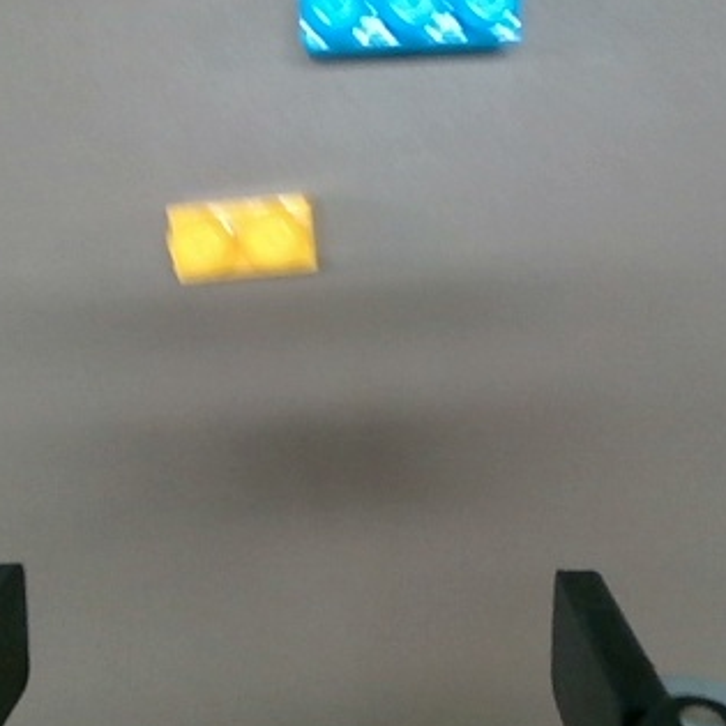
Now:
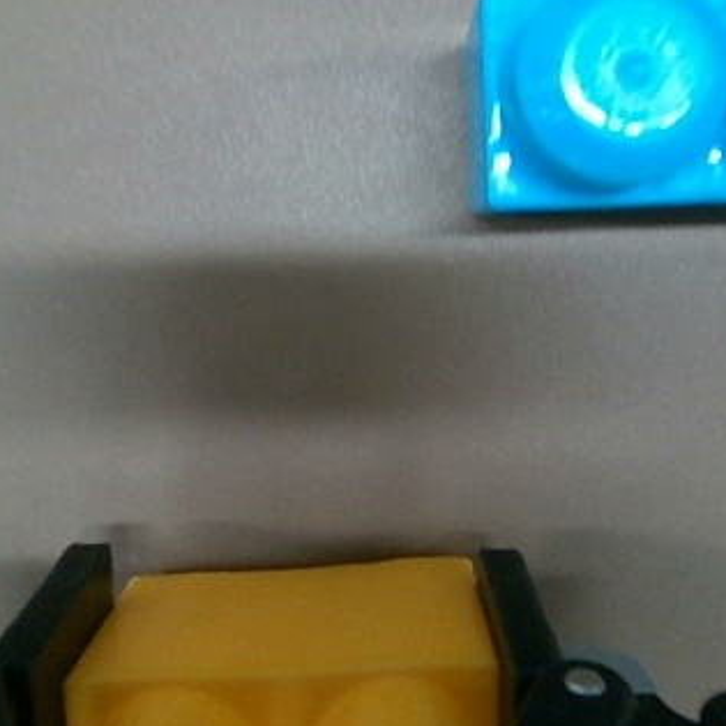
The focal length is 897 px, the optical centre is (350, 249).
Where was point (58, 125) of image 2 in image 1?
[150, 26]
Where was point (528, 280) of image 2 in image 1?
[332, 84]
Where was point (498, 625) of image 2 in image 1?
on the gripper
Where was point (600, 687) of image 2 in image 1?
on the gripper
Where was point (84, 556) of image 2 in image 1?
on the gripper
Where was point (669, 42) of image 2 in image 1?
out of view
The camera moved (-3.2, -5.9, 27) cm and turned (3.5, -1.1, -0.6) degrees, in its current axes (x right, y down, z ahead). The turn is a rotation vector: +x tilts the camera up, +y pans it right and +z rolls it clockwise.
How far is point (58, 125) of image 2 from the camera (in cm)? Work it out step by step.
Match in image 1: (150, 26)
Lens distortion: small
Corrected for the turn = (150, 26) rotated by (-3.5, 1.1, 0.6) degrees = (173, 82)
Parallax in x = 173 - 58 = 115 px
Pixels from centre = 173 - 350 = -177 px
Depth = (focal length * move right - pixels from centre * move ahead) / parallax = (897 * (-3.2) - (-177) * 27) / 115 = (-2870.4 - (-4779)) / 115 = 1908.6 / 115 = 16.6 cm
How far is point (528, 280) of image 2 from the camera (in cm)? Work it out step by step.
Match in image 1: (332, 84)
Lens distortion: small
Corrected for the turn = (332, 84) rotated by (-3.5, 1.1, 0.6) degrees = (351, 140)
Parallax in x = 351 - 528 = -177 px
Pixels from centre = 351 - 350 = 1 px
Depth = (focal length * move right - pixels from centre * move ahead) / parallax = (897 * (-3.2) - 1 * 27) / (-177) = (-2870.4 - 27) / (-177) = -2897.4 / (-177) = 16.4 cm
